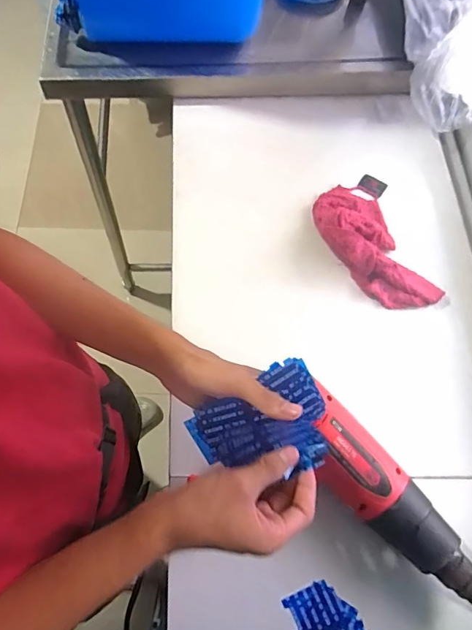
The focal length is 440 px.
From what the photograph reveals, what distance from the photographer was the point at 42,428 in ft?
1.051

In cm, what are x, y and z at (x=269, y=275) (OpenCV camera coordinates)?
(4.3, -5.6, 62.9)

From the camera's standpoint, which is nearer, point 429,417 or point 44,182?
point 429,417

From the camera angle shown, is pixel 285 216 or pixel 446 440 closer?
pixel 446 440

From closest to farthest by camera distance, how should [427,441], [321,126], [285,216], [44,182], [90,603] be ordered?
[90,603]
[427,441]
[285,216]
[321,126]
[44,182]

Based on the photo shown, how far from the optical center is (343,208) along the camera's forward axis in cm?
63.5

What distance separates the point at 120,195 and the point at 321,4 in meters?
1.074

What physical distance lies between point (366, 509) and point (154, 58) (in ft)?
2.334

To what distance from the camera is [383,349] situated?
0.595 m

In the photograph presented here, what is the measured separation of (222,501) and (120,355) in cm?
16.9

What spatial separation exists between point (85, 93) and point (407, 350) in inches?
24.88

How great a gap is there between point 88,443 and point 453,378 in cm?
46.0

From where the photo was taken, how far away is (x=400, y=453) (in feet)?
1.816

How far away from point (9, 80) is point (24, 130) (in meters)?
0.252

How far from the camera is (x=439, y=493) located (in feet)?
1.773

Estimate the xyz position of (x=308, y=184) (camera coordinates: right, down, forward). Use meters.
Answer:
(0.108, -0.201, 0.690)

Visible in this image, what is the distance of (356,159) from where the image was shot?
2.342 feet

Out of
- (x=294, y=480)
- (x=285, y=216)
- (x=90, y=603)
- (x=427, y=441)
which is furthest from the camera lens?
(x=285, y=216)

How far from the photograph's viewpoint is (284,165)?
700 millimetres

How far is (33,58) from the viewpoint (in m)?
1.916

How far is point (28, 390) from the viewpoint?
31.4 centimetres

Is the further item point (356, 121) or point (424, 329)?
point (356, 121)

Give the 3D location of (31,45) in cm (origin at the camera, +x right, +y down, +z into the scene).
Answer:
(-94.9, -124.7, 189.6)
